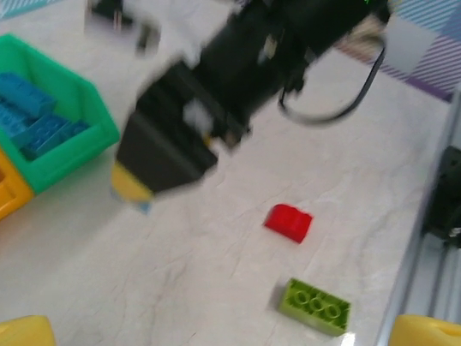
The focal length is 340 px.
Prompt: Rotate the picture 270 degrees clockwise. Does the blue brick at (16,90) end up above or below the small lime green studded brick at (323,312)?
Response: Below

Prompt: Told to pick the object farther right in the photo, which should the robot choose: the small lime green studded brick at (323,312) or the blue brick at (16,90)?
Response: The small lime green studded brick

